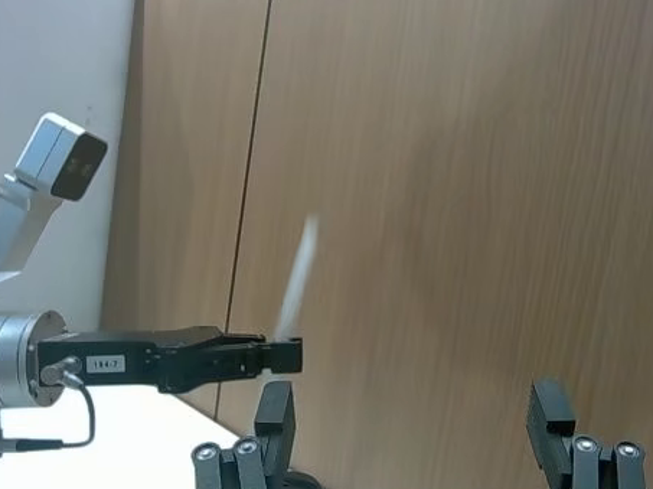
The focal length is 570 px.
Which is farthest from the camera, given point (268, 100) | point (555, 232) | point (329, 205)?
point (268, 100)

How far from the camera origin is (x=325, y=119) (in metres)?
0.599

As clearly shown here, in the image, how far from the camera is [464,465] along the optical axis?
17.77 inches

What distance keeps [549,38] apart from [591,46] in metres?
0.035

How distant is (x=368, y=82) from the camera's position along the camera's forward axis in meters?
0.557

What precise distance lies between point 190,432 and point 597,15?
59.0cm

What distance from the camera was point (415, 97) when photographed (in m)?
0.514

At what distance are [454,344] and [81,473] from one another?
380 mm

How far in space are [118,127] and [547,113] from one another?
2.279 feet

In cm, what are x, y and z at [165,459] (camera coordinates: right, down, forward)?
(-17.0, 22.7, 60.0)

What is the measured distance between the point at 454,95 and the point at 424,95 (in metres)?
0.034

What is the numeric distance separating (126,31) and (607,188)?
0.763 meters

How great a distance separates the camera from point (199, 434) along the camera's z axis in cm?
66.8

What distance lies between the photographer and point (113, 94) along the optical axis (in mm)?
896

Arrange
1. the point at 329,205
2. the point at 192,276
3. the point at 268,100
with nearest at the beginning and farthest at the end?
1. the point at 329,205
2. the point at 268,100
3. the point at 192,276

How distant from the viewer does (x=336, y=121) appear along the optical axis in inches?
23.09

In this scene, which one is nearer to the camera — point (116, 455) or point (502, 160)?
point (502, 160)

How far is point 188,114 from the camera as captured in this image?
2.590ft

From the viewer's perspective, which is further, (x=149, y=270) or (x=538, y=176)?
(x=149, y=270)

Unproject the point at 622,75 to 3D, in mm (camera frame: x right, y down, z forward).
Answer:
(204, -117, 381)

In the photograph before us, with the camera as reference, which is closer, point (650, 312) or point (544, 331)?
point (650, 312)

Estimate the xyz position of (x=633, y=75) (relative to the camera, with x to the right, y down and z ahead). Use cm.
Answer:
(20.9, -11.6, 37.5)

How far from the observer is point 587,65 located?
399mm
